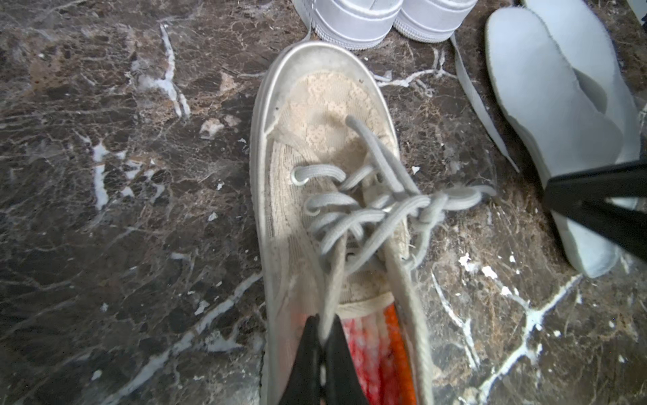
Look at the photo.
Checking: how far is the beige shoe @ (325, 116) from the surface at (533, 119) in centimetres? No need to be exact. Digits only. 22
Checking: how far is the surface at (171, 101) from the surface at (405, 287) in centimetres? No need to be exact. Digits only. 18
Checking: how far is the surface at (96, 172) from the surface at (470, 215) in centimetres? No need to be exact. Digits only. 27
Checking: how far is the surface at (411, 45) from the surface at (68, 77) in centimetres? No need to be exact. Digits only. 27
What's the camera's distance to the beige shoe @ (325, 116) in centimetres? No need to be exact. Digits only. 13
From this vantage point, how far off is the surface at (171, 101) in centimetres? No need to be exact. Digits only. 16
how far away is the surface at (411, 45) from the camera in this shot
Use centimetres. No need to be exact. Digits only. 22
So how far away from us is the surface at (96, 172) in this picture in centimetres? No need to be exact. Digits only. 14
